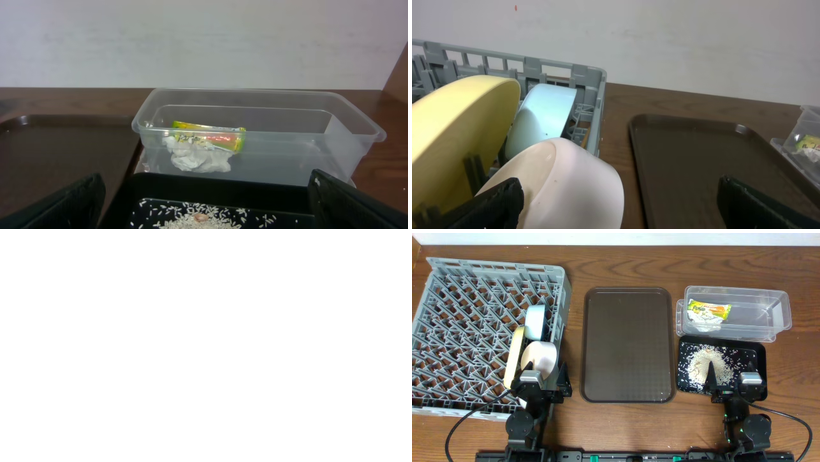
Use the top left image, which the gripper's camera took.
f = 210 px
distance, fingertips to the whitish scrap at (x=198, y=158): 197 millimetres
